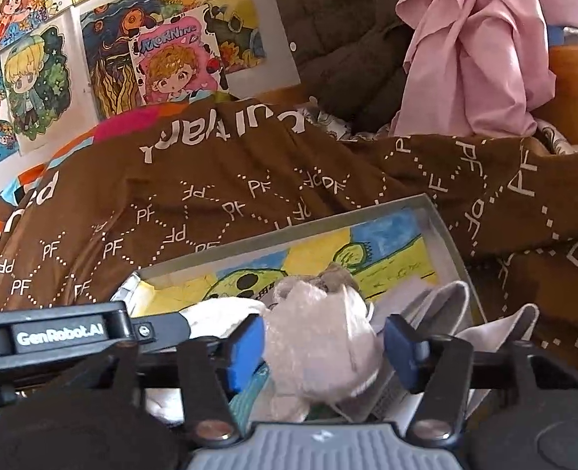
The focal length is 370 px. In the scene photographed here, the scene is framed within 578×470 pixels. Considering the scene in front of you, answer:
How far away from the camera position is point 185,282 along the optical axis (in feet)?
1.401

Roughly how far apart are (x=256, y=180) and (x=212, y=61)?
65.0cm

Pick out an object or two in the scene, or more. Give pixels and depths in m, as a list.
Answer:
- pale crumpled cloth (319, 335): 0.184 m
- grey-white folded cloth (450, 310): 0.137 m

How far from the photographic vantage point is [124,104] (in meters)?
0.980

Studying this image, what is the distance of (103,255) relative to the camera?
1.592 ft

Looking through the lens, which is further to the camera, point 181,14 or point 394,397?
point 181,14

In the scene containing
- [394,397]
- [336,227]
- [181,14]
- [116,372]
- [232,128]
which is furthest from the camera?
[181,14]

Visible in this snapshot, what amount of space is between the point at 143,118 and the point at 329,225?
0.495 metres

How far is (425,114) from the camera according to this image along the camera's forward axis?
0.382 metres

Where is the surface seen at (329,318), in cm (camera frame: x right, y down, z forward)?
(2.1, 4.4, 19.1)

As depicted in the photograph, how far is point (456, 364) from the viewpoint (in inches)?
2.97

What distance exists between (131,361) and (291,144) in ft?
1.525

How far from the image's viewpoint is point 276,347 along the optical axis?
19.9cm

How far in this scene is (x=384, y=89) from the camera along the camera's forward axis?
1.946 feet

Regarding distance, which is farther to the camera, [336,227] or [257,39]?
[257,39]

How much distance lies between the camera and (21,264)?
1.584 ft

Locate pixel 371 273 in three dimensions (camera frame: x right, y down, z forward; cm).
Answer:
(7.2, 3.4, 32.0)

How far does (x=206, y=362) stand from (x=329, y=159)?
0.425m
